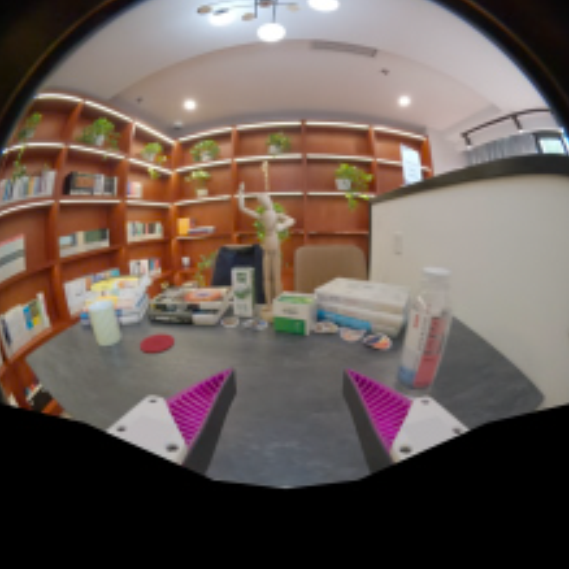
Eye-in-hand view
please estimate depth for the table at (281,409)
(in metres) Tell me briefly.
Seen from the camera, the table at (281,409) lies at a depth of 0.27 m.
Given 5 m, is point (245,159) nearer the camera than that? (Y/N)
Y
At what distance from the camera does point (336,227) appear in metres? Tell me briefly.
The camera sees point (336,227) at a depth of 2.46 m.
Is point (279,128) more than 0.96 m from where the picture was taken? (Y/N)
Y
the depth at point (440,380) in metres? Tell me briefly.
Seen from the camera, point (440,380) lies at a depth of 0.28 m.
How much distance separates the camera from point (341,305) in metres? Tell me briefly.
Point (341,305) sits 0.52 m from the camera.
